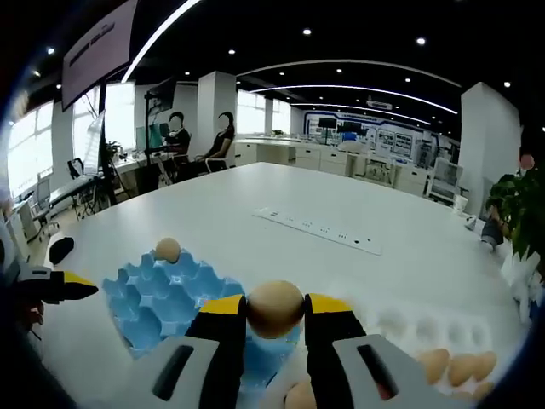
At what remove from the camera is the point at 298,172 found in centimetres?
91.9

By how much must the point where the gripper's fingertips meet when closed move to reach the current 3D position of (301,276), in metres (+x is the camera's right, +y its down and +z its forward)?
(0.027, 0.042, 0.128)

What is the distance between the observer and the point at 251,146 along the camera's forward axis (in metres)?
3.157

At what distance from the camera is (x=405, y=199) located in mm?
633

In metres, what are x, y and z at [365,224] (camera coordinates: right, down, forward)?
(0.229, 0.033, 0.414)

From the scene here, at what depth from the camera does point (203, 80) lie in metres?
3.395

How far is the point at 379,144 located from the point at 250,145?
236.6 cm

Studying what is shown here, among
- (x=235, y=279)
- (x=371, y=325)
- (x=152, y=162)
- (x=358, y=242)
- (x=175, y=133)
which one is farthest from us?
(x=175, y=133)

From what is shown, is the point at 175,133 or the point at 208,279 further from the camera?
the point at 175,133

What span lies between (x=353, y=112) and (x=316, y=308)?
7.317 m

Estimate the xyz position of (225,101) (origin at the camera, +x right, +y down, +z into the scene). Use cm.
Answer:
(-125.2, -274.2, 376.1)

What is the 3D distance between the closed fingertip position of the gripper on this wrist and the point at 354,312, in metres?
0.096

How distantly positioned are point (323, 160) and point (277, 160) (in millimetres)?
1403

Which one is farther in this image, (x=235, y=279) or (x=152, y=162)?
(x=152, y=162)

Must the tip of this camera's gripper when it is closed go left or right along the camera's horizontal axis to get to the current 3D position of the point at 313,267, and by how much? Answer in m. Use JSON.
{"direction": "right", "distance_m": 0.050}

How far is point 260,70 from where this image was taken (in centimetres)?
353.0

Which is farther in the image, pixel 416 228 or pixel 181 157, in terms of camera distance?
pixel 181 157

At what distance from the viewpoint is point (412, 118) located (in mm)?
4366

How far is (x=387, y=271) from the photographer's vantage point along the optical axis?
0.256m

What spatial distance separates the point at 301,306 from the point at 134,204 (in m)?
0.616

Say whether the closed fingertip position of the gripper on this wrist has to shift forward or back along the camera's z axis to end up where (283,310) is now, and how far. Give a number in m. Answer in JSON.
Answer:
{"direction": "back", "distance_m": 0.033}

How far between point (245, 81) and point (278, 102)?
1.769 metres

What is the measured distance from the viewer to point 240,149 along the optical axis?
339.3 centimetres

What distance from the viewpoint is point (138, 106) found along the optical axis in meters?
2.930

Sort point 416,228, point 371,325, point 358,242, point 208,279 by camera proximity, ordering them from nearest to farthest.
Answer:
point 371,325, point 208,279, point 358,242, point 416,228

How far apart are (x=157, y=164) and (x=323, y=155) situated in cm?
225.5

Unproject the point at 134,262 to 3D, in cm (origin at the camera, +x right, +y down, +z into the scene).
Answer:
(-25.2, 9.2, 23.8)
